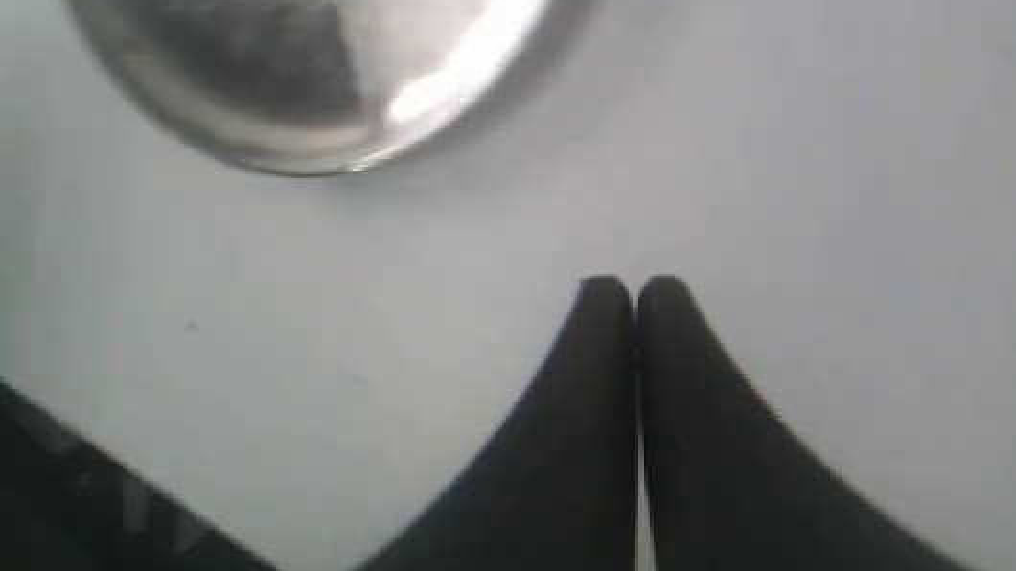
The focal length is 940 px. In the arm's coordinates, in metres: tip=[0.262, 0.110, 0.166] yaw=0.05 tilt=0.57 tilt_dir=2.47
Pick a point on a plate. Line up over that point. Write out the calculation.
Plate: at (482, 56)
Where the gripper would land: (856, 277)
Offset right in the picture ≈ -0.121 m
Offset up in the picture ≈ 0.065 m
Picture right, in the arm's axes = (cos(yaw), sin(yaw)) = (cos(0.05), sin(0.05)) = (0.999, 0.050)
Picture up, in the arm's axes = (-sin(yaw), cos(yaw)) = (-0.050, 0.999)
Move = offset right · picture right + offset up · picture up = -0.121 · (0.999, 0.050) + 0.065 · (-0.050, 0.999) = (-0.124, 0.059) m
New position = tip + move = (0.262, 0.110) + (-0.124, 0.059) = (0.138, 0.169) m
Length of the move = √((-0.124)² + 0.059²) = 0.137 m
Lined up before the move (within 0.02 m)? 0.137 ≥ 0.02, so no
